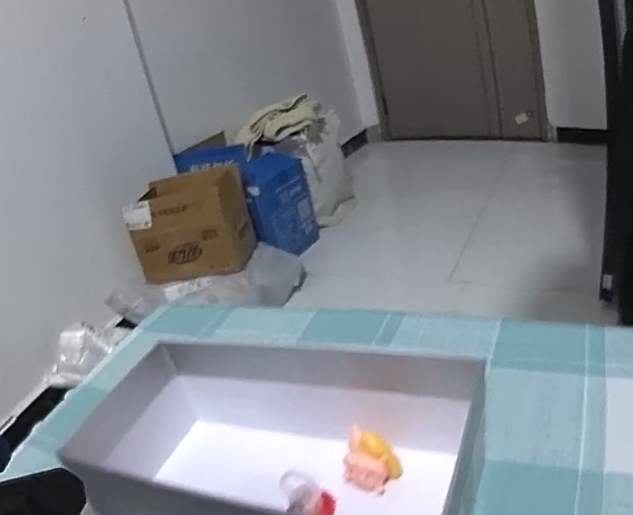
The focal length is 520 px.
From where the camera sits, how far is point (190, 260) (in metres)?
1.202

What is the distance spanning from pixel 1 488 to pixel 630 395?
29.8 centimetres

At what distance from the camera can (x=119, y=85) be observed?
4.065 feet

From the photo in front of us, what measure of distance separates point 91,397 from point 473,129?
2.366 metres

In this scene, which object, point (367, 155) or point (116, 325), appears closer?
point (116, 325)

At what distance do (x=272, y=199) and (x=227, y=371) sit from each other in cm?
113.7

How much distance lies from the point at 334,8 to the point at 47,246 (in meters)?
1.834

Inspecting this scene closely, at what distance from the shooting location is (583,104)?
208.2 cm

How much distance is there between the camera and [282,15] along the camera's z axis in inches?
75.52

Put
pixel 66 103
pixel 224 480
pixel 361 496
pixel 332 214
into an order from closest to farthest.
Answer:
1. pixel 361 496
2. pixel 224 480
3. pixel 66 103
4. pixel 332 214

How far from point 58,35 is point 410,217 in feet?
3.799

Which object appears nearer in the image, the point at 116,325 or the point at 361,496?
the point at 361,496

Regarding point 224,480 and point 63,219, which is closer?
point 224,480

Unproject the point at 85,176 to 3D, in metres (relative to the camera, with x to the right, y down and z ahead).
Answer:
(-0.548, -0.217, 1.156)

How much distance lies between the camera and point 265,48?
6.002 feet

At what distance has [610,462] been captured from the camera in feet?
0.683

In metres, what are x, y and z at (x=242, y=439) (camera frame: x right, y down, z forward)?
(-0.043, 0.102, 0.278)

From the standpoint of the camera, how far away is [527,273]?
1.211m

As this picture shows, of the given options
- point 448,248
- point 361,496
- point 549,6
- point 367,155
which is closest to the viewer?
point 361,496

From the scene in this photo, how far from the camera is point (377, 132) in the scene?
2.630m

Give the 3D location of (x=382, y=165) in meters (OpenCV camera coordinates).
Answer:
(0.283, -0.410, 2.238)

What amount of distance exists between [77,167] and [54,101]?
0.176 meters

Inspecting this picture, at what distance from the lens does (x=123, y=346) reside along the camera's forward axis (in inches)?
16.10
